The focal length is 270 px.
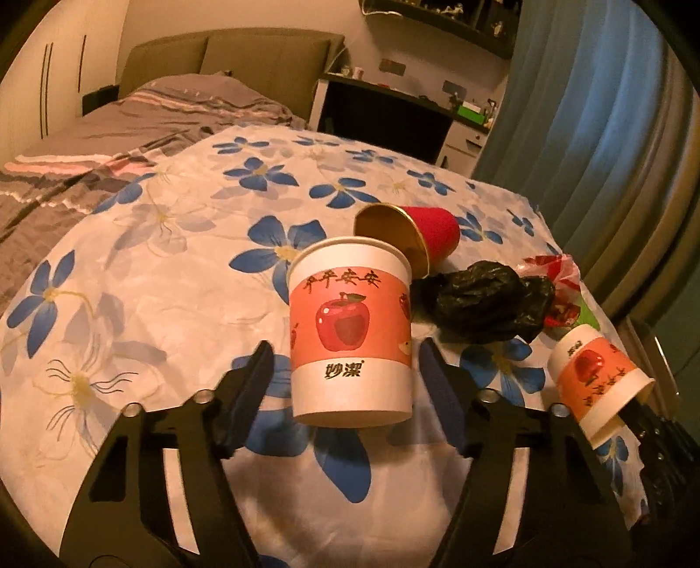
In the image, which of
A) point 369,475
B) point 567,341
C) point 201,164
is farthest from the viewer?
point 201,164

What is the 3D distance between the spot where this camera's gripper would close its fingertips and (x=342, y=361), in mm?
31

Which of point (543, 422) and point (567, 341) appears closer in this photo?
point (543, 422)

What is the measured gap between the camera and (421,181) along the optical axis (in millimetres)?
464

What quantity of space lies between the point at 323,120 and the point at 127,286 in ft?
4.813

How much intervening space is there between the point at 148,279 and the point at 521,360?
0.318 meters

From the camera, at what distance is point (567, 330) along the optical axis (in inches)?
9.77

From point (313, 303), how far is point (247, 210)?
182 millimetres

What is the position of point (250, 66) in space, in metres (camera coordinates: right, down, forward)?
(-0.610, -1.342, 1.211)

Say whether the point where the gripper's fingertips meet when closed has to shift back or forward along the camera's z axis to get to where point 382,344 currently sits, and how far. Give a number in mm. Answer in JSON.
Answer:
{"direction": "back", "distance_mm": 25}

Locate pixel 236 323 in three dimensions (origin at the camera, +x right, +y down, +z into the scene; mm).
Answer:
(-71, 29, 160)

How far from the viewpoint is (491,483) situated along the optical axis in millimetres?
41

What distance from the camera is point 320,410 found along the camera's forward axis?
9.2 cm

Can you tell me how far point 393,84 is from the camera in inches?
58.60

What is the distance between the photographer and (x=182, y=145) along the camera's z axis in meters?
0.625

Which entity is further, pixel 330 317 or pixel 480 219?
pixel 480 219

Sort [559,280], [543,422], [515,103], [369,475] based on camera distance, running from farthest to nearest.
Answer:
[515,103], [559,280], [369,475], [543,422]

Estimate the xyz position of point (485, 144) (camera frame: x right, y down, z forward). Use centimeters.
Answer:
(73.8, -71.3, 115.9)

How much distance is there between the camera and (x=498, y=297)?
0.154 metres

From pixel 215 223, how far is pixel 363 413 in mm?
216

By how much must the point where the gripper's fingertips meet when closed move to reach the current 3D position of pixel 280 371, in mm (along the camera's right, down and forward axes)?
(-38, 19, 14)

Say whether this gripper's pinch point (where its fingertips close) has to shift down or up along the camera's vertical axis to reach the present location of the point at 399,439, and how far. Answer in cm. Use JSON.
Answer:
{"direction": "down", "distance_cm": 5.7}

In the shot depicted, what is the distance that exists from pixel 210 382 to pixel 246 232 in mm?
145

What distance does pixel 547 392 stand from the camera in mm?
173

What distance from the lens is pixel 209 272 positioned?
0.603 feet
